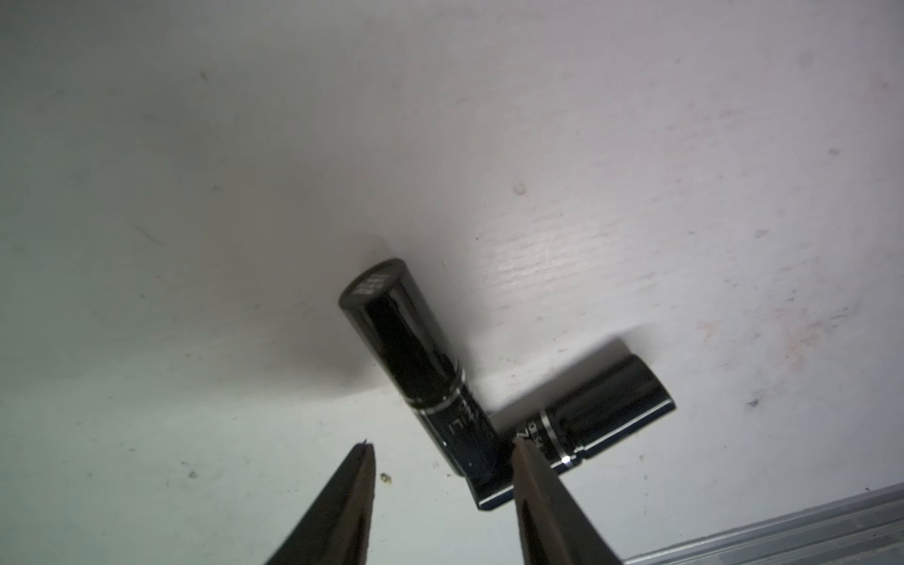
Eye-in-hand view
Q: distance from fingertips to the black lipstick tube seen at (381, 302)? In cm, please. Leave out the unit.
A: 5.0
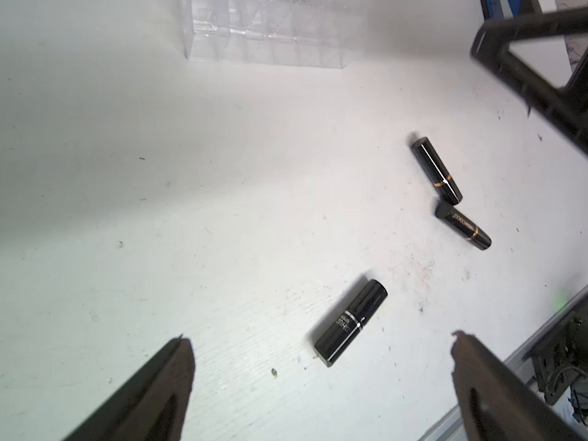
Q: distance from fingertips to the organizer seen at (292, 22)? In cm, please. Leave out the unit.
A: 26.4
